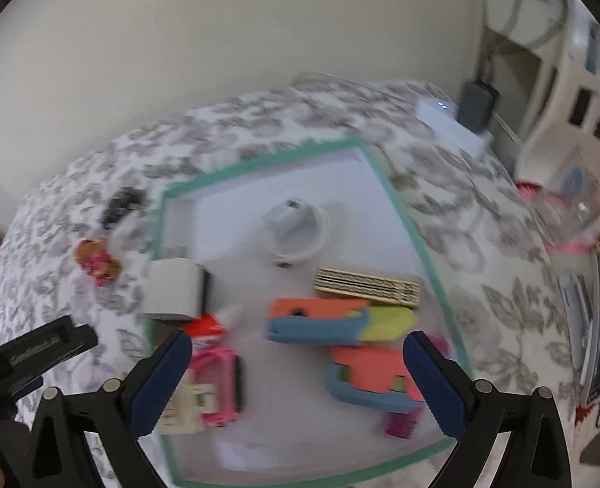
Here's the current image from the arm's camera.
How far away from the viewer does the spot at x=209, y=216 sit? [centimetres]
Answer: Approx. 26.1 cm
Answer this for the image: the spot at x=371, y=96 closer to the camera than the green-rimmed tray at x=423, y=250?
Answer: No
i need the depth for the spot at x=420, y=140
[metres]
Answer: Approx. 0.291 m
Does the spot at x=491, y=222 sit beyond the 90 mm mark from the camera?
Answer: Yes
